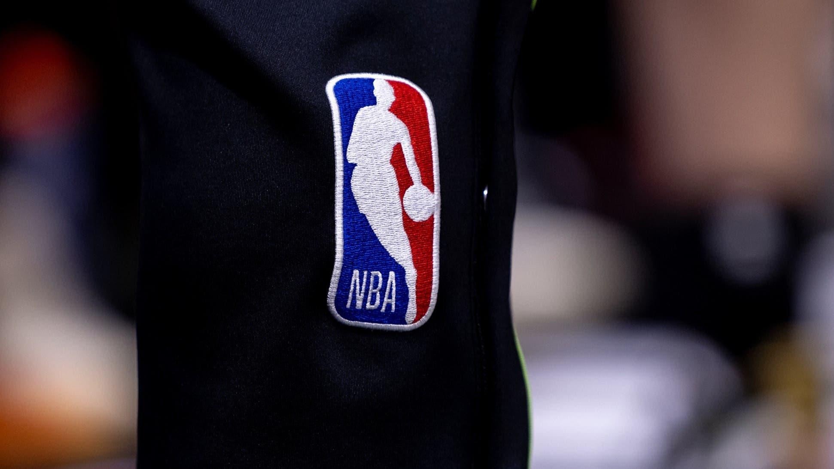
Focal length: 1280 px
i need the depth for the embroidered patch seen at (385, 201)
Measure in inches. Roughly is fine.
Answer: 12
I'm wondering whether the embroidered patch seen at (385, 201) is less wide than 2.2 inches.
Answer: Yes
